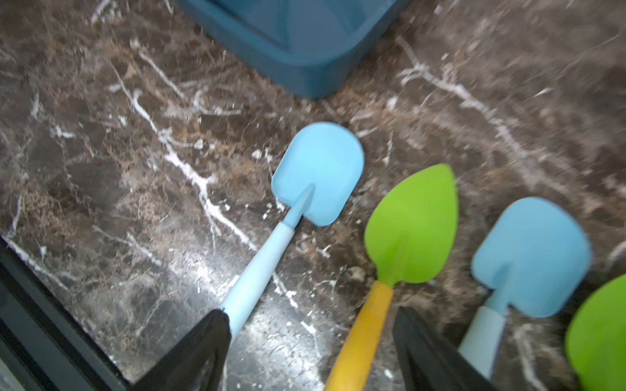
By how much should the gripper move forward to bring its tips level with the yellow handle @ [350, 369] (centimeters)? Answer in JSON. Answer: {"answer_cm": 2.7}
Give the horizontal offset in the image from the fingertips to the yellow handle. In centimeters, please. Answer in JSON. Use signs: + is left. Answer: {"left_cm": -2.7}
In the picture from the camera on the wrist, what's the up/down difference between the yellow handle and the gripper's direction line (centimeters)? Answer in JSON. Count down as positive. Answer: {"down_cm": 9.0}
